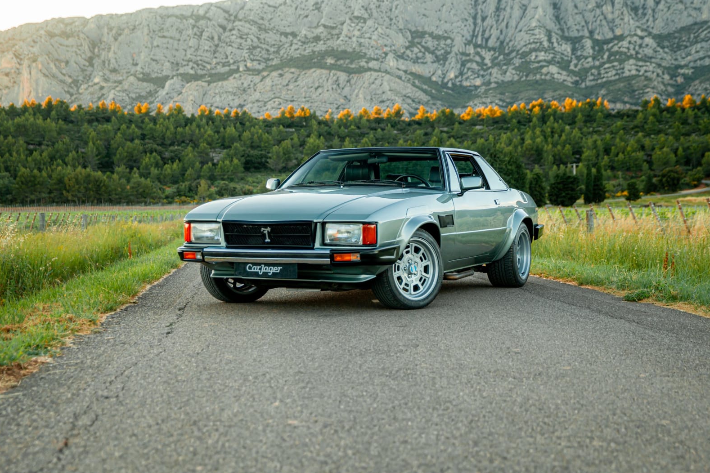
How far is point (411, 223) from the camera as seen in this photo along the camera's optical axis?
20.5ft

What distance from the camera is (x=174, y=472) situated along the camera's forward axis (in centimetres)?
248

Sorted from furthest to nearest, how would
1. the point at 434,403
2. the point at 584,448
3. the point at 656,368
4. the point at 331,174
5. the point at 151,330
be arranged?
the point at 331,174, the point at 151,330, the point at 656,368, the point at 434,403, the point at 584,448

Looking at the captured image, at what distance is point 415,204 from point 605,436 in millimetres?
3804

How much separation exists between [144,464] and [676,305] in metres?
6.18

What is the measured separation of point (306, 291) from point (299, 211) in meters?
2.19

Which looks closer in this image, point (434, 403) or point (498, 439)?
point (498, 439)

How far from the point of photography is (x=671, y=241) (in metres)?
10.5

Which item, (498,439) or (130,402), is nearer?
(498,439)

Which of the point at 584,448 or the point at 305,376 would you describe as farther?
the point at 305,376

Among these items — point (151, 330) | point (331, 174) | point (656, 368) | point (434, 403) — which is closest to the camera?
point (434, 403)

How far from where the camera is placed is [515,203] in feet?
28.1

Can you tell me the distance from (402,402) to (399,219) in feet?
9.73

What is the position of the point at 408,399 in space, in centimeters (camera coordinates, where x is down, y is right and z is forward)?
(84, 28, 339)

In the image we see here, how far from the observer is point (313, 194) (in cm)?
662

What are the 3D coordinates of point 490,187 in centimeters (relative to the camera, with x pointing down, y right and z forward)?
(-62, 172, 822)

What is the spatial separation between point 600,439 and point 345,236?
3.38 metres

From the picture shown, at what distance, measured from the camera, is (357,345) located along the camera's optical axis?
15.4ft

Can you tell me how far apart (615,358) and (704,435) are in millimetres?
1517

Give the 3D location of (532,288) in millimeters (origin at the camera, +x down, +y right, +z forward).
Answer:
(666, 2281, 8326)

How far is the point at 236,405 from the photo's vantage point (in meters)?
3.30

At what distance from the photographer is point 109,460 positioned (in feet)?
8.54

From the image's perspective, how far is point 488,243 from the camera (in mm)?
7787
